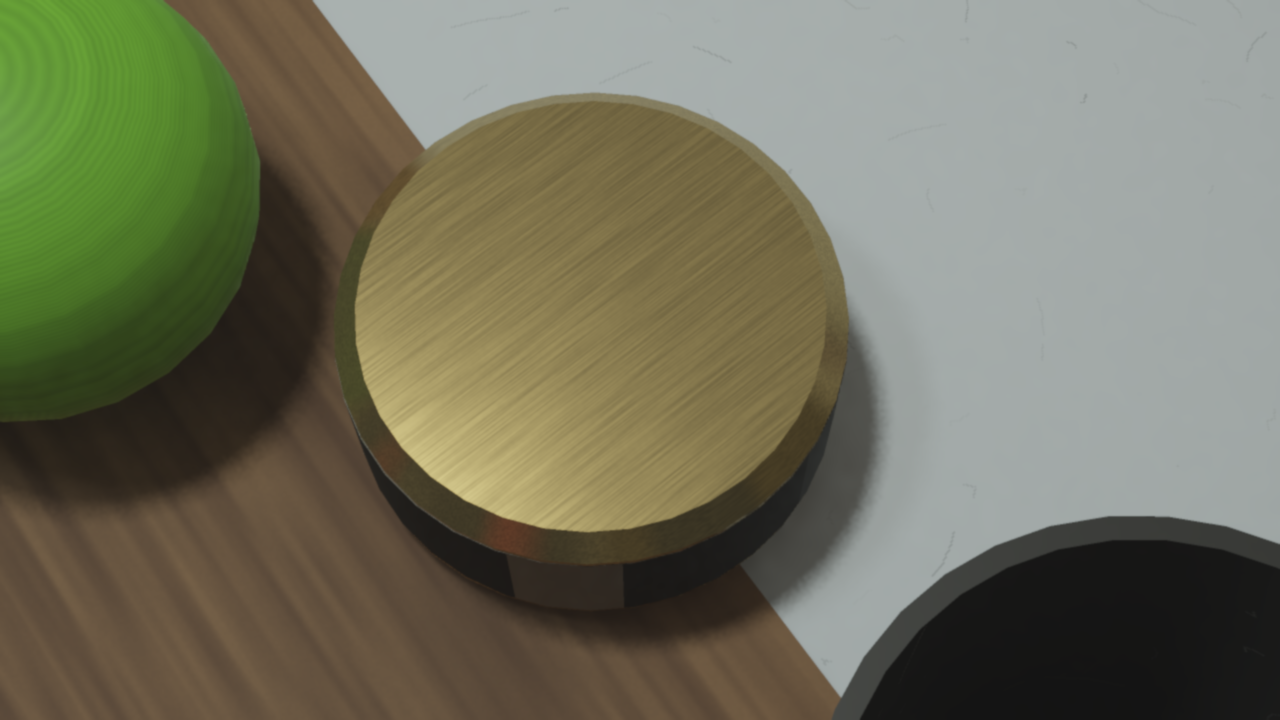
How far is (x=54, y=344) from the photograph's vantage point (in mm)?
315

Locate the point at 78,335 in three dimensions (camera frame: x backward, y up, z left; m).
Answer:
(-0.315, 0.004, 0.087)

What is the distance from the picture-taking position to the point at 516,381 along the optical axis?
32.8cm

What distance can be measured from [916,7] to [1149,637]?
0.551 feet

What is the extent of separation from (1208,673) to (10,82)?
0.633ft

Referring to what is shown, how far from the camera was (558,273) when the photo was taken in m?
0.335

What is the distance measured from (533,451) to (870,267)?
3.35 inches

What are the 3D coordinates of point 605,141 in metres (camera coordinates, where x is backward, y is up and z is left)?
(-0.345, 0.037, 0.006)

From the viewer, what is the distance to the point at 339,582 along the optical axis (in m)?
0.351

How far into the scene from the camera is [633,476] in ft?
1.055

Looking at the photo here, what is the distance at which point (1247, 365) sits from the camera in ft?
1.207

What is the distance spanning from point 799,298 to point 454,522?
2.63 inches

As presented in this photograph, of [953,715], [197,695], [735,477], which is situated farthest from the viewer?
[197,695]

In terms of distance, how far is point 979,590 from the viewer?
0.794 feet

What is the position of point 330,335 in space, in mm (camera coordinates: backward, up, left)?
(-369, 4, 56)

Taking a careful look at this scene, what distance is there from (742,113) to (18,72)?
139 millimetres

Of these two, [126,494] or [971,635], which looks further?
[126,494]

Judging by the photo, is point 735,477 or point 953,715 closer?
point 953,715

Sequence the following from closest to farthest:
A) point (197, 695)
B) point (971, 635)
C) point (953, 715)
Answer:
point (971, 635) < point (953, 715) < point (197, 695)

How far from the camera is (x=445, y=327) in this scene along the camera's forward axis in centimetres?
33.1

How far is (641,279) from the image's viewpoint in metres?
0.335

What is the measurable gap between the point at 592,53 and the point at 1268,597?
0.191 m
